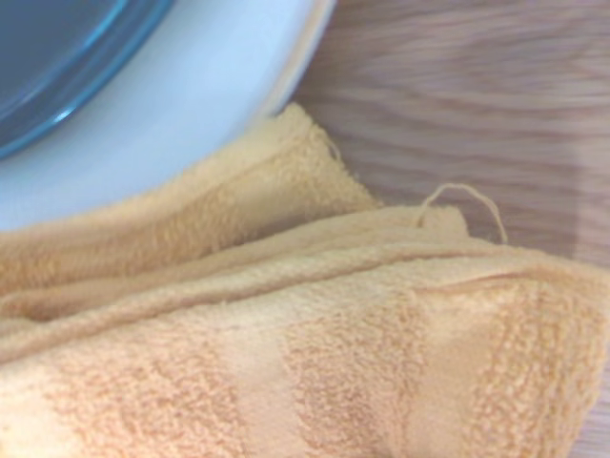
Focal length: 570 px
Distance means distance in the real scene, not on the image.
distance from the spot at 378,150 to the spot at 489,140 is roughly 2.9 centimetres
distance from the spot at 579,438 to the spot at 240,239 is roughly 10.1 centimetres
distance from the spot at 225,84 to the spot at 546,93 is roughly 8.1 centimetres
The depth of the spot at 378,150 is 15.4 centimetres.
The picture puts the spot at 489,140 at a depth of 14.9 centimetres.
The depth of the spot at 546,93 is 14.7 centimetres.
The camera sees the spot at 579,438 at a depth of 14.7 centimetres.
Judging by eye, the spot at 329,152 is 15.0 centimetres from the camera.
